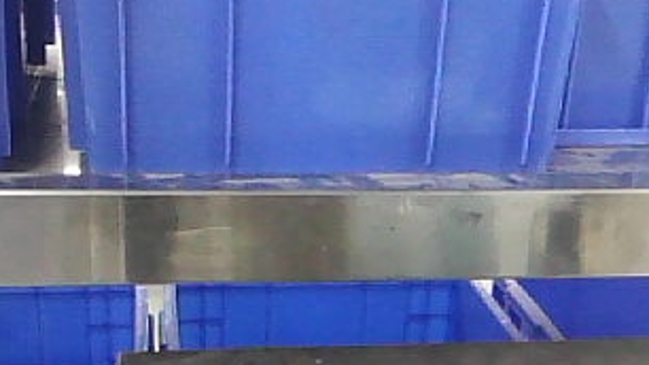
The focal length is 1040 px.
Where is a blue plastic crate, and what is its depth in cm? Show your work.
Pixel: (253, 35)
Opposite edges: (62, 21), (573, 32)
Span in the image = √((573 − 62)² + (32 − 21)²) = 511 px
True span ≈ 32.1 cm
Distance from the camera = focal length × true span ÷ span in the image = 1040 × 32.1 ÷ 511 = 65.3 cm
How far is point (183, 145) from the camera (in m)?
0.66
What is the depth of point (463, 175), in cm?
67.8
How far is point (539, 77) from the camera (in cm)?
67.6
